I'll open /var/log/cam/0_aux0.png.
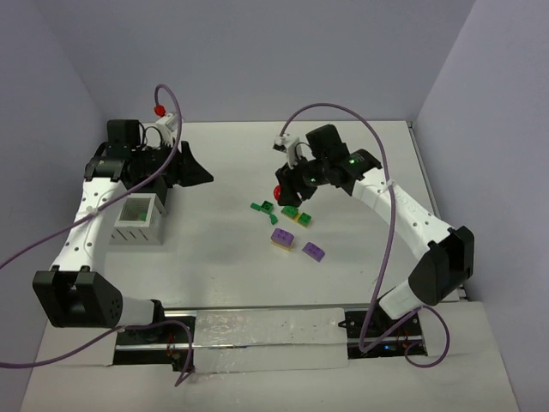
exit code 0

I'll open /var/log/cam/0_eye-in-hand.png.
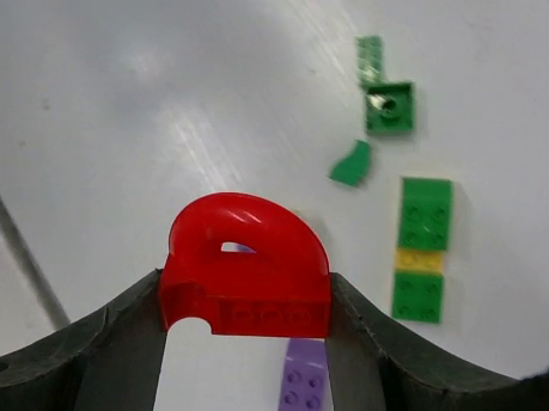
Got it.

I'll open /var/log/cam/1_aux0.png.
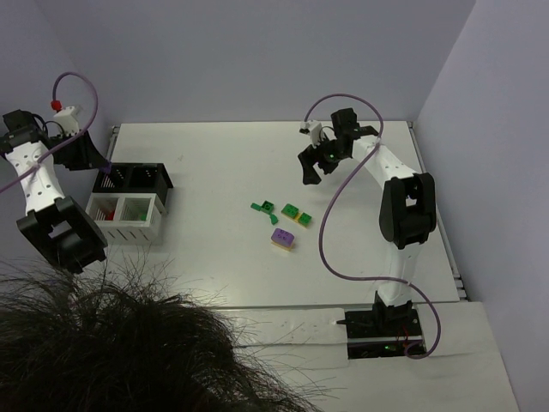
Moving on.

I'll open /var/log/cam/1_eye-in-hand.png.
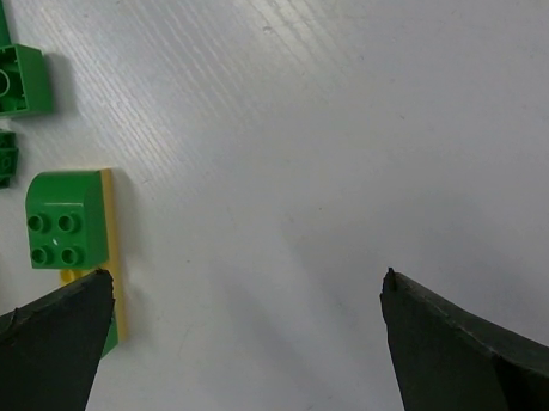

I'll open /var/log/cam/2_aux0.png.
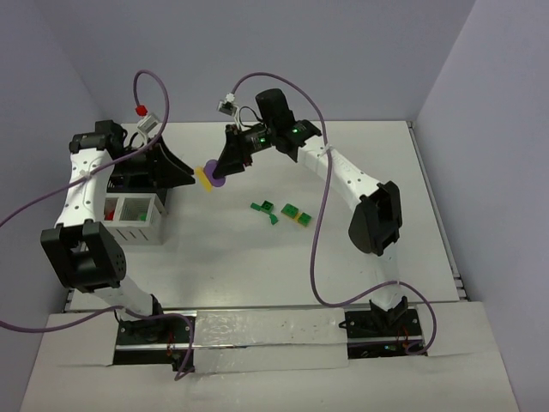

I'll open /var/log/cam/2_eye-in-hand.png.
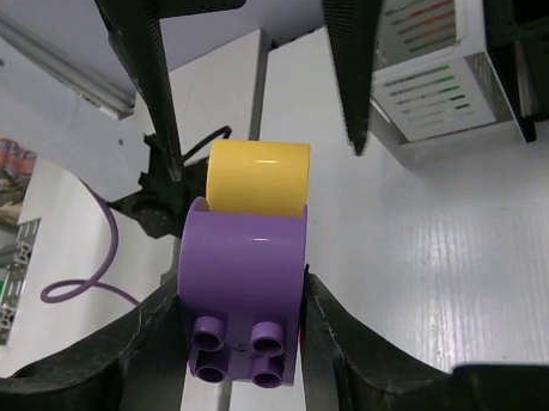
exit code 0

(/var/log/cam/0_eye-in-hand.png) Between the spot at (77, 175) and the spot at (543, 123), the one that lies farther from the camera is the spot at (77, 175).
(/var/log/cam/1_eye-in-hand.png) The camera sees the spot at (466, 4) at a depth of 8 inches.
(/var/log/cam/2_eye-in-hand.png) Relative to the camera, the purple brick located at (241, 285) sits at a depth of 5 inches.
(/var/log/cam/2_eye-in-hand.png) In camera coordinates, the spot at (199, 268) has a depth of 5 inches.
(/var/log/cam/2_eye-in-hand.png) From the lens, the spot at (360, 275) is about 18 inches away.
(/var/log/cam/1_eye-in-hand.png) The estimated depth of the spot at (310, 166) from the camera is 9 inches.
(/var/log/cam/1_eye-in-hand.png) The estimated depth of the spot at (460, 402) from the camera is 3 inches.
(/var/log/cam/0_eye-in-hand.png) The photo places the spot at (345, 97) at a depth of 13 inches.
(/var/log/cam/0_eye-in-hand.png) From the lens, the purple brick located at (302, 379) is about 13 inches away.
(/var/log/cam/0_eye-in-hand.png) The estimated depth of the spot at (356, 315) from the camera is 4 inches.
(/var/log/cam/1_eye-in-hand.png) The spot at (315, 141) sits 9 inches from the camera.
